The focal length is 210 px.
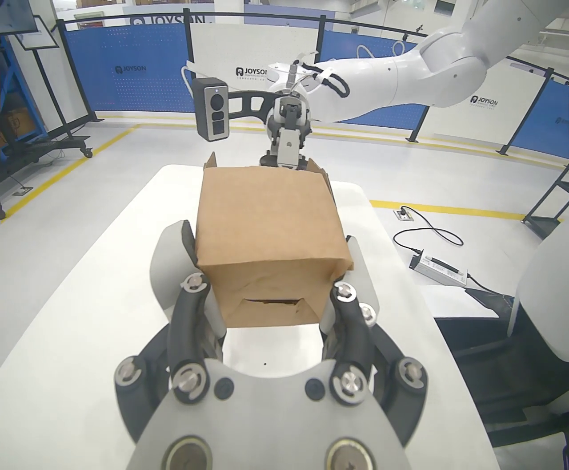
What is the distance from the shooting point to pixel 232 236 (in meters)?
0.108

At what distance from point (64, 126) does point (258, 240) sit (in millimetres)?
3496

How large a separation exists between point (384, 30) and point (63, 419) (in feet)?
11.430

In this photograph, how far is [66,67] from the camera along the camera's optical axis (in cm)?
228.6

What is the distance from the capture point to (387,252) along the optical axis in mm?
442

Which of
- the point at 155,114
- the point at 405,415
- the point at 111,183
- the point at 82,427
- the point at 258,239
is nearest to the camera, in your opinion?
the point at 405,415

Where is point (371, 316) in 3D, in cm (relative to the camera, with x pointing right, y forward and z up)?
(4.0, 8.3, -3.1)

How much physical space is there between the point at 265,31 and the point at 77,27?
221.7cm

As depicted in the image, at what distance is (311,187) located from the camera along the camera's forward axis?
0.135 meters

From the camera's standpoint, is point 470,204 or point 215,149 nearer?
point 470,204

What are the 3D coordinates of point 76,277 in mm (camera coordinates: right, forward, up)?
(-315, 326, -61)

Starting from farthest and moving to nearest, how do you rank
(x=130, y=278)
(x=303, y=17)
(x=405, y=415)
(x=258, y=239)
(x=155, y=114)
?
(x=155, y=114) > (x=303, y=17) > (x=130, y=278) > (x=258, y=239) > (x=405, y=415)

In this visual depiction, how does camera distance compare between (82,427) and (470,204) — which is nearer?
(82,427)

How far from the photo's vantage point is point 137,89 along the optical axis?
2.563 metres

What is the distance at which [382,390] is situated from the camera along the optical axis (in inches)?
2.75

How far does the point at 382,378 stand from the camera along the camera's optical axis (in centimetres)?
7.3

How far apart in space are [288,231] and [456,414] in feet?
1.096

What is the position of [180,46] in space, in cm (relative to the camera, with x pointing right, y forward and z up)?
(-102.6, 226.0, 216.6)

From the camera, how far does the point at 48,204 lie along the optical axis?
4.649 feet

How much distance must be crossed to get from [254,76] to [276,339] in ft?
9.849

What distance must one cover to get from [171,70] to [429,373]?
3376 millimetres

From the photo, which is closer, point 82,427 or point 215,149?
point 82,427

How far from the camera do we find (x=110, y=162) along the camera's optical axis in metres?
1.916
